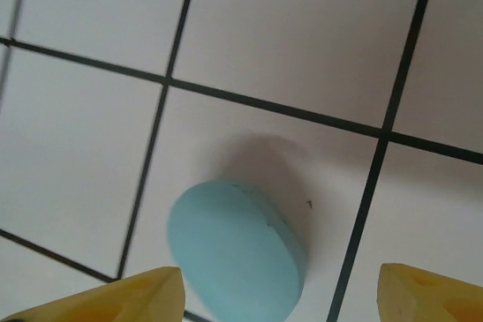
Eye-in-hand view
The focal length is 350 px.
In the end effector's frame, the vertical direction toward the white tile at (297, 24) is up.
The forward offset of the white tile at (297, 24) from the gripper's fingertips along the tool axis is 8.7 cm.
